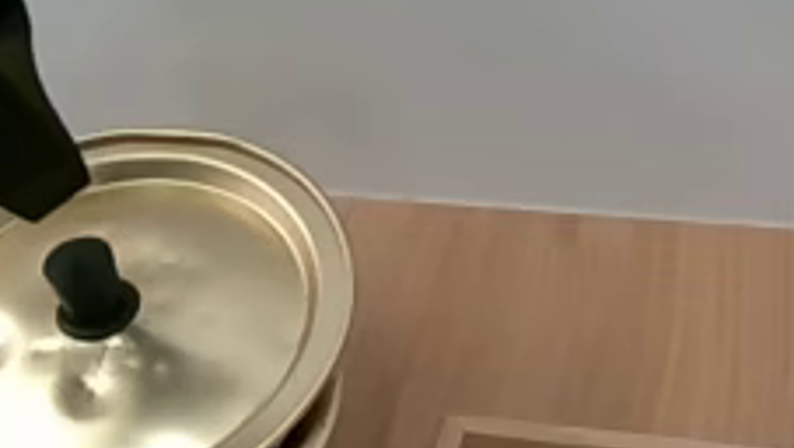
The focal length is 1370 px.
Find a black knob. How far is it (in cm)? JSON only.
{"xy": [96, 302], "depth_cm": 43.7}
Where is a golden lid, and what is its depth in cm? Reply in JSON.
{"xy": [68, 372], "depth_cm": 43.5}
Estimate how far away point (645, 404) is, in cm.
52.0
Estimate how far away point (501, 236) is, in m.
0.60
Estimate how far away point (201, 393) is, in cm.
43.7
